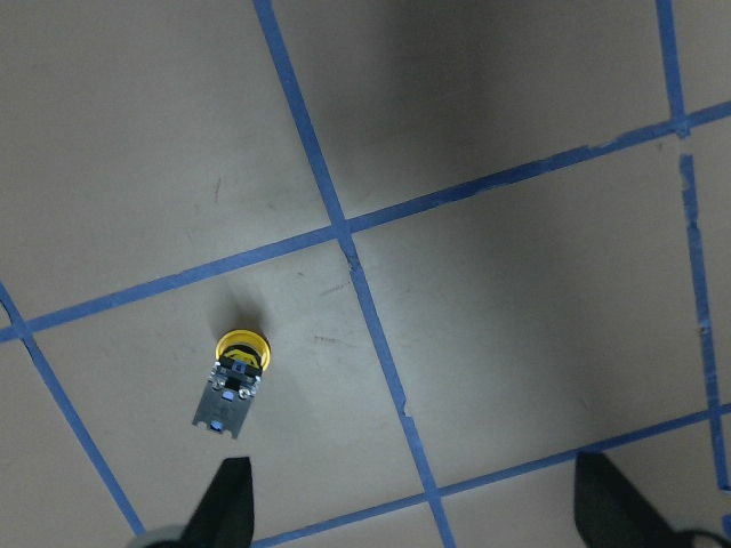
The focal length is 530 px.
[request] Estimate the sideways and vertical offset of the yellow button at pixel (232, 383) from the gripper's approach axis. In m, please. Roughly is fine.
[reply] Move 0.10 metres left and 0.03 metres down.
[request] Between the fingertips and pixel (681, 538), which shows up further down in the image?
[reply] Pixel (681, 538) is further down in the image.
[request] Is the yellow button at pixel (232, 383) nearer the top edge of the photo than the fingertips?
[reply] Yes.
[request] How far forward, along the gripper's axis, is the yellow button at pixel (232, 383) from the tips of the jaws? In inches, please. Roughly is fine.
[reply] I'd say 7 inches.
